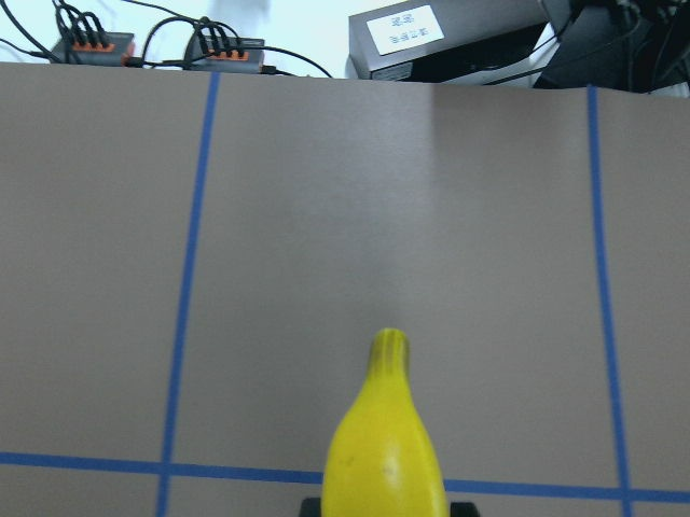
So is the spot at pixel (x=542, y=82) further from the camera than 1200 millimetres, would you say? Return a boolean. false
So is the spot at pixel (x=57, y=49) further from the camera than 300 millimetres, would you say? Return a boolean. true
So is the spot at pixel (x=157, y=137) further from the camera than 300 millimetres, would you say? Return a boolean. true
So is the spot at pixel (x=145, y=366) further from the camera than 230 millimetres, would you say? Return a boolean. true
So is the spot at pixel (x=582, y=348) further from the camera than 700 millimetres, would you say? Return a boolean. false
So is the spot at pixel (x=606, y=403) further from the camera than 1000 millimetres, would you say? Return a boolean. false
